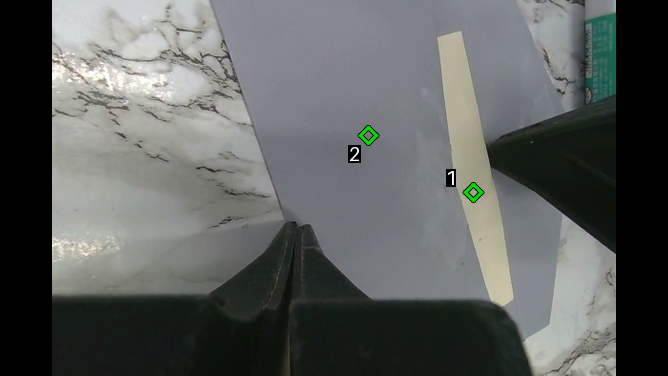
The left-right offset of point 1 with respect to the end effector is 87 millimetres to the right.
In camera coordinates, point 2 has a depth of 161 millimetres.
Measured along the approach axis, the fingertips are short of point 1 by 36 millimetres.
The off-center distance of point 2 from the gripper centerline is 30 millimetres to the right.
